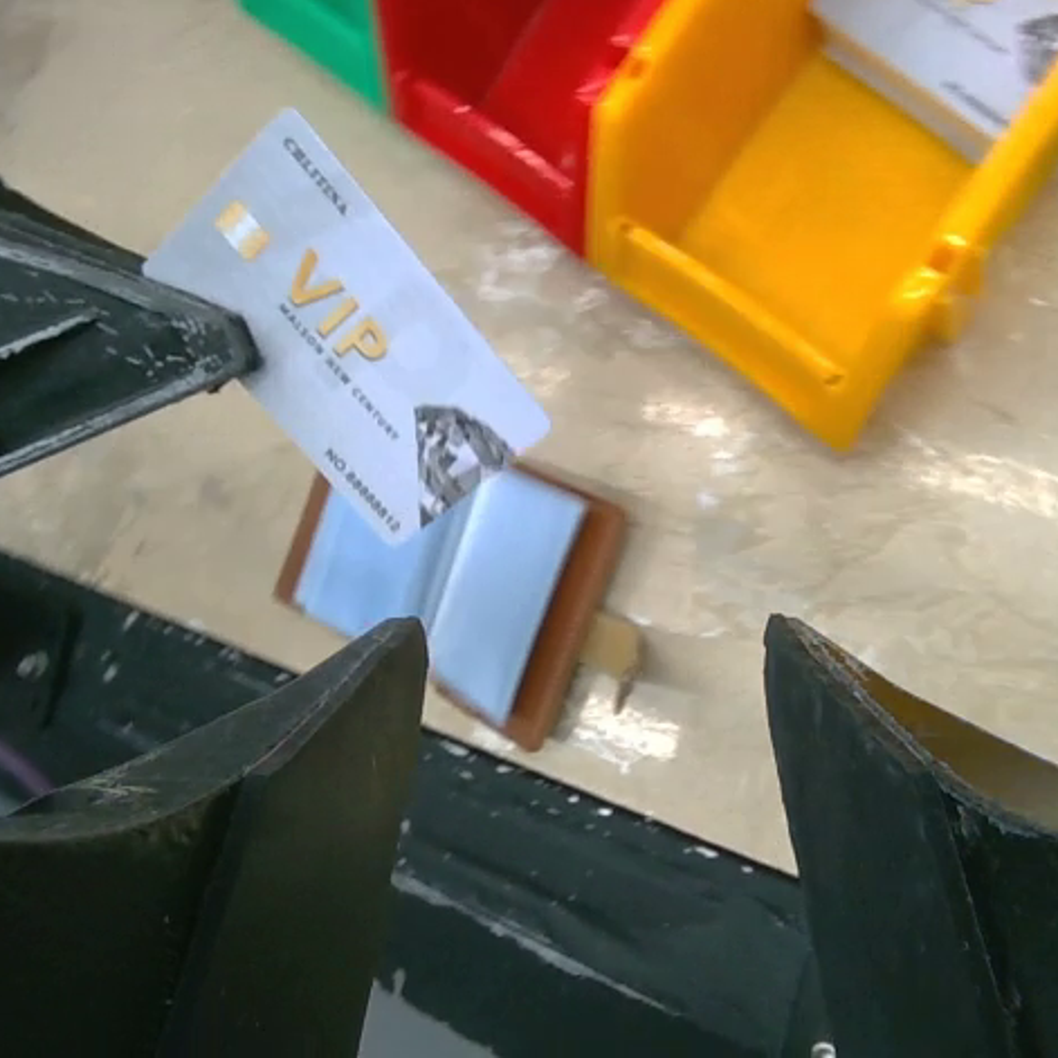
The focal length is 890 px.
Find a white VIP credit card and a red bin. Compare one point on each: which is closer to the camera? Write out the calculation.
White VIP credit card: at (378, 374), depth ≈ 19.0 cm
Red bin: at (497, 64), depth ≈ 37.6 cm
Compare the depths: 19.0 < 37.6
Closer: white VIP credit card
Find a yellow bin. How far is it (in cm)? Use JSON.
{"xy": [776, 210], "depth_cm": 32.8}
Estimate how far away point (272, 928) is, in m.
0.083
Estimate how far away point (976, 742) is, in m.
0.090
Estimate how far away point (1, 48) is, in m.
0.546
